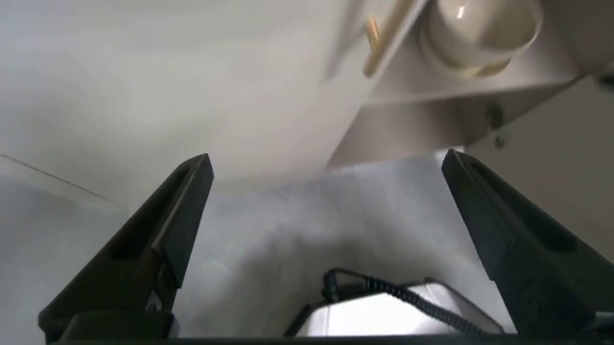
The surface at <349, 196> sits 81 cm from the camera.
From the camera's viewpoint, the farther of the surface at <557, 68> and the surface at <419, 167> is the surface at <419, 167>.
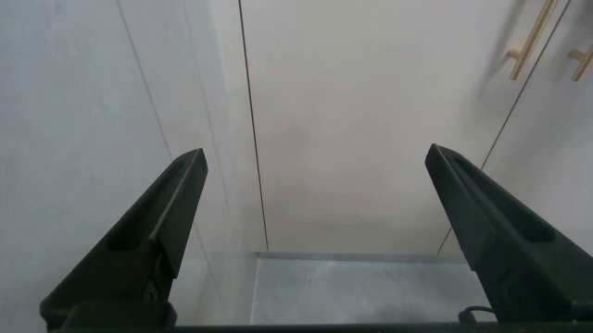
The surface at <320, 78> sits 52 cm from the camera.
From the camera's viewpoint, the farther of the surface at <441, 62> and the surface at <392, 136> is the surface at <392, 136>.
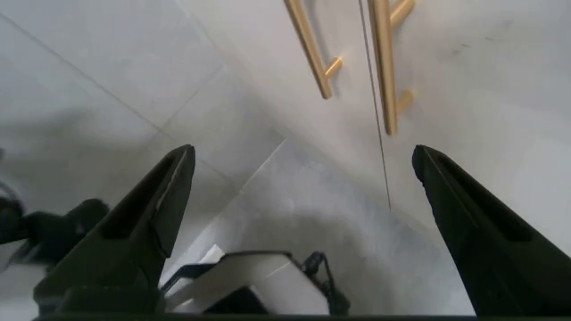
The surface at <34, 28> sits 47 cm from the camera.
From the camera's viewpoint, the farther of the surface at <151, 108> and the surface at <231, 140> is the surface at <231, 140>.
